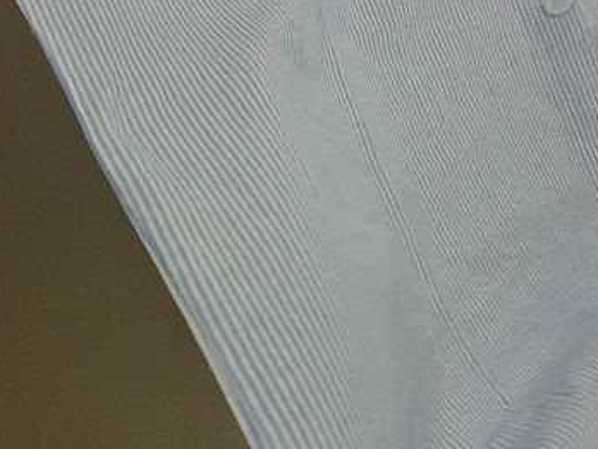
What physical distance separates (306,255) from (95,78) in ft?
0.29

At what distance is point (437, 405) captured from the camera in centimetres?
26.3

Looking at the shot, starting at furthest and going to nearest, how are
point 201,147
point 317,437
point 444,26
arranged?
point 444,26, point 201,147, point 317,437

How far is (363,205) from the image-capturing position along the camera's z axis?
290 mm

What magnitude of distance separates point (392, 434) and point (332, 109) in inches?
5.23

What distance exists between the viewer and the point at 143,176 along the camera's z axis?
0.23m

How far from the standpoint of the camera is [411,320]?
0.28 m

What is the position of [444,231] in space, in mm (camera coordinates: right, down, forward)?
(58, 3, 320)

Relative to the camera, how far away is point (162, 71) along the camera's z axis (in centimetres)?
26.4

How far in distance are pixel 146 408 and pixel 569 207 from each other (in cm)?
20.8

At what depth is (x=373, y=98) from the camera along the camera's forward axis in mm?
331

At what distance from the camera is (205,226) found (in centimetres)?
23.0

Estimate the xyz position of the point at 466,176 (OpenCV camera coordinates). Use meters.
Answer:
(0.071, -0.020, 0.339)

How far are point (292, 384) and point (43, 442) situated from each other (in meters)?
0.18

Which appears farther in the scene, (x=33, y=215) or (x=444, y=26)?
(x=444, y=26)

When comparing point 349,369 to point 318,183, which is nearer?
point 349,369

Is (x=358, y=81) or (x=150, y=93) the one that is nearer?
(x=150, y=93)

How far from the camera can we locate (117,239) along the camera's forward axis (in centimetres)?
35.3

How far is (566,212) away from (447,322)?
0.09 metres

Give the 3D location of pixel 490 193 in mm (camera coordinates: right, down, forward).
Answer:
(81, -13, 340)

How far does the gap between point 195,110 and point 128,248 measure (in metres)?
0.12

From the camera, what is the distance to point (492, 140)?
0.35 m

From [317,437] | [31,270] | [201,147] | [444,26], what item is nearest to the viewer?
[317,437]
